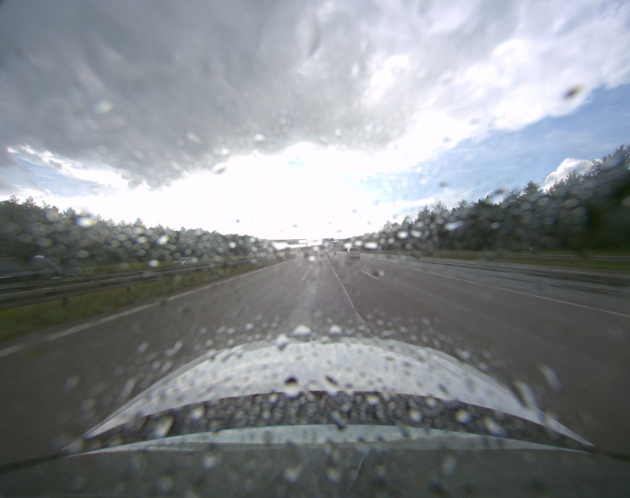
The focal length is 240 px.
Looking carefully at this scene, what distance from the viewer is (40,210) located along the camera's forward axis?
1793 inches

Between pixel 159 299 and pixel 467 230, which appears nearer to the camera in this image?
pixel 159 299

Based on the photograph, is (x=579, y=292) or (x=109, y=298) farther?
(x=579, y=292)

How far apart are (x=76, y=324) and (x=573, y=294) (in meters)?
13.5

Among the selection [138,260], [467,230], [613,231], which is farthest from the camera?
[138,260]

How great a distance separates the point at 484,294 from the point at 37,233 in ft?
208

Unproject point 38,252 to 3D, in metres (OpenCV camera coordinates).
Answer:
(-49.83, 0.80, 41.75)

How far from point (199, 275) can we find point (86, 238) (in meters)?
55.9

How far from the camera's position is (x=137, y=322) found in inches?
207

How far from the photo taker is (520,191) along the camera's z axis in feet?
150

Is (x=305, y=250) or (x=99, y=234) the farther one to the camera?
(x=99, y=234)

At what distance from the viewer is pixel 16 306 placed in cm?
493

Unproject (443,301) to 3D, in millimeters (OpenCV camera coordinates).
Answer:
(3543, 1528, 6715)

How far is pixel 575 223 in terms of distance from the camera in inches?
868

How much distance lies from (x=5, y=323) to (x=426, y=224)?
65859 mm

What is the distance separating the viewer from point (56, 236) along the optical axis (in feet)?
148

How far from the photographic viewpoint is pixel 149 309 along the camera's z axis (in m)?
6.51

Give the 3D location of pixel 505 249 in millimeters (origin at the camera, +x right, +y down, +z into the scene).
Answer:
(27621, 225, 34986)

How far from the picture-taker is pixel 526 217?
30.9 metres

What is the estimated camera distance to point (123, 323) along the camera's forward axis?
524 cm

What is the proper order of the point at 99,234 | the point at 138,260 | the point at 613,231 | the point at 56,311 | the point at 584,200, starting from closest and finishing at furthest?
the point at 56,311
the point at 613,231
the point at 584,200
the point at 99,234
the point at 138,260

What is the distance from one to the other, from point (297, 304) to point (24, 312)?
21.8 feet

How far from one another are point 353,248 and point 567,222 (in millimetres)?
22778
